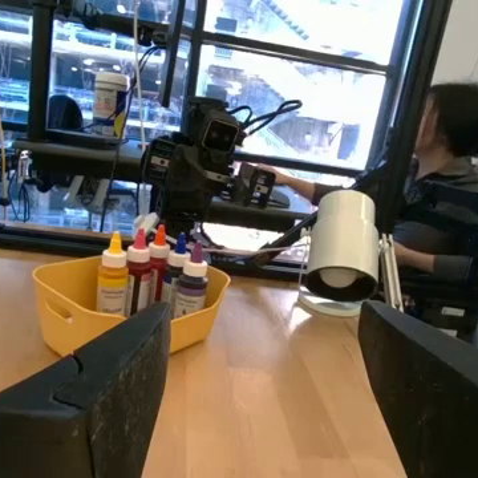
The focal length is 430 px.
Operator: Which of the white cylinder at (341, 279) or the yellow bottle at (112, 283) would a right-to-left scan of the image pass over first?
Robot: the white cylinder
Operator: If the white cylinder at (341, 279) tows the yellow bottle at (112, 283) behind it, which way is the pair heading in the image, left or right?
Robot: right
